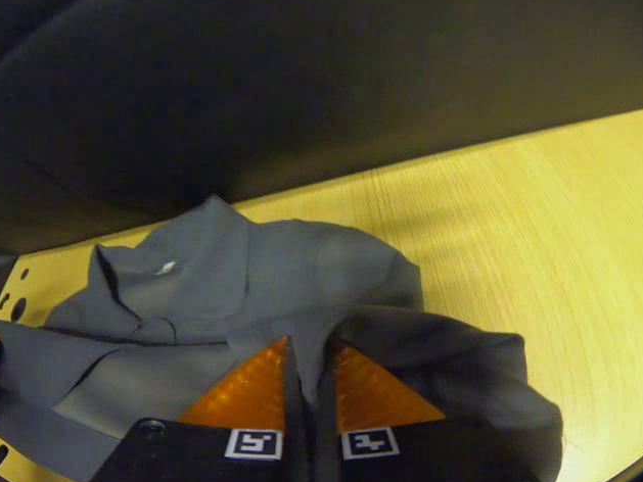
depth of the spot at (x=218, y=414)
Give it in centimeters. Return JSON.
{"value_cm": 8}
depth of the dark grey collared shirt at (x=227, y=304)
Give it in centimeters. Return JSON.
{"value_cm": 24}
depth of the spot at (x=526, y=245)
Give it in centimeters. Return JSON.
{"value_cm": 19}
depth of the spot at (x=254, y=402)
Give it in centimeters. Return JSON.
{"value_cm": 9}
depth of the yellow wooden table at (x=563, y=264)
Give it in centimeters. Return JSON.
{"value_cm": 17}
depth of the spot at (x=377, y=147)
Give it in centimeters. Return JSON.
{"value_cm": 24}
